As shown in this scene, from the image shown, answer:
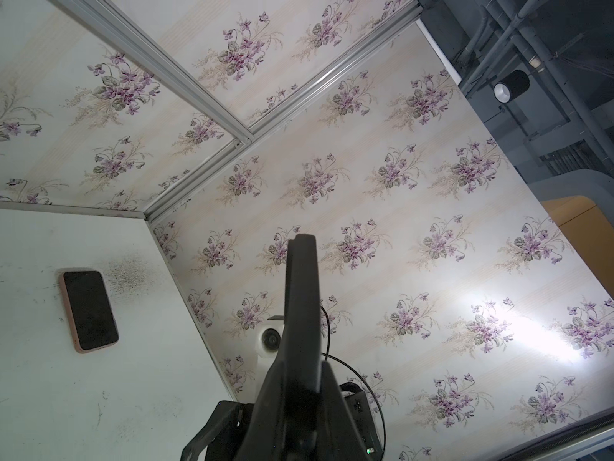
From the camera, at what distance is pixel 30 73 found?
366mm

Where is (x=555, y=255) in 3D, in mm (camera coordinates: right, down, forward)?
(622, 58, 659)

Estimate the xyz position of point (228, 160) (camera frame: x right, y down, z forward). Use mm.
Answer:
(-241, -201, 784)

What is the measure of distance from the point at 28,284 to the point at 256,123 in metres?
0.598

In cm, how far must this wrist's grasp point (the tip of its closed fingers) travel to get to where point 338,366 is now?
73.3

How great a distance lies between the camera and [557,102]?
82.88 inches

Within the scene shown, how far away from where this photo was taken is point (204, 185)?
0.818 metres

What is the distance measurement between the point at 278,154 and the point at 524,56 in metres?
2.364

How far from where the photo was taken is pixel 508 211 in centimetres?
68.1

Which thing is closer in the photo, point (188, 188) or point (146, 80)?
point (146, 80)

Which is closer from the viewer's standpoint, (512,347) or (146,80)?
(146,80)

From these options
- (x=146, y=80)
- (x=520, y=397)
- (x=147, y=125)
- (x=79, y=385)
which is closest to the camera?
(x=79, y=385)

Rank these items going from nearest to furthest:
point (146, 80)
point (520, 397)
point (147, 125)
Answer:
point (146, 80), point (147, 125), point (520, 397)

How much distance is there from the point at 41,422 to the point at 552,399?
3.379 ft

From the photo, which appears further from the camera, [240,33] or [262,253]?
[262,253]

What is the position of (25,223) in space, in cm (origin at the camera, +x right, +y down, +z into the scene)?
(-52.8, -1.3, 47.4)

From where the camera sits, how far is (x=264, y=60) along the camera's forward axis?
23.24 inches

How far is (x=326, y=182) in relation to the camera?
2.499 ft

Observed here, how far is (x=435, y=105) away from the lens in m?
0.710

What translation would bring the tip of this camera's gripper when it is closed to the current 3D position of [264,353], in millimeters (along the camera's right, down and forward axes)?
(-41, 67, 166)

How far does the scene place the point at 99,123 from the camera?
19.36 inches

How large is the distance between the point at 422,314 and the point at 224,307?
0.583 m

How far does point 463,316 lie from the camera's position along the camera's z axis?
695 millimetres

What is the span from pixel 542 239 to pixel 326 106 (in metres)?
0.657

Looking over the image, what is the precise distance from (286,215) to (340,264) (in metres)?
0.210

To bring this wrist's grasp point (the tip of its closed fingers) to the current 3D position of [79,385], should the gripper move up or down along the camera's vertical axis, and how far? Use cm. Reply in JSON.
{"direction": "down", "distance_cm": 19.0}

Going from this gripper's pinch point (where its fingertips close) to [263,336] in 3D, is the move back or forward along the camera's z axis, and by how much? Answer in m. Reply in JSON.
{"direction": "forward", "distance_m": 0.170}
